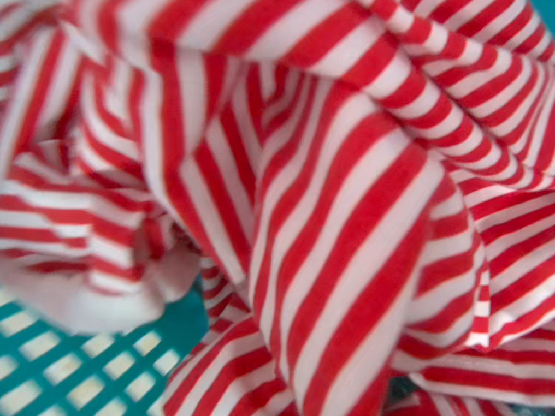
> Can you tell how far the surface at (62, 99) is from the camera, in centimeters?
13.7cm
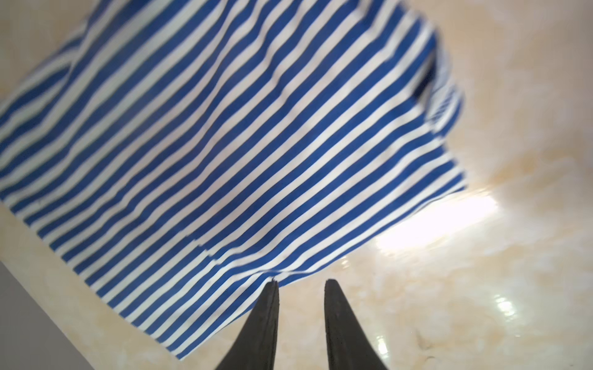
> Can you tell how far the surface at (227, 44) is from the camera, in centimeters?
11.6cm
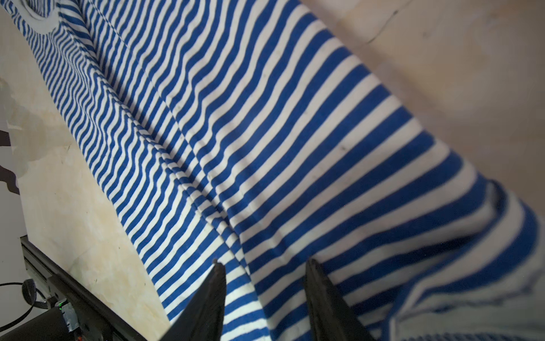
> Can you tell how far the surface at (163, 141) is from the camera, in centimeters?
14.1cm
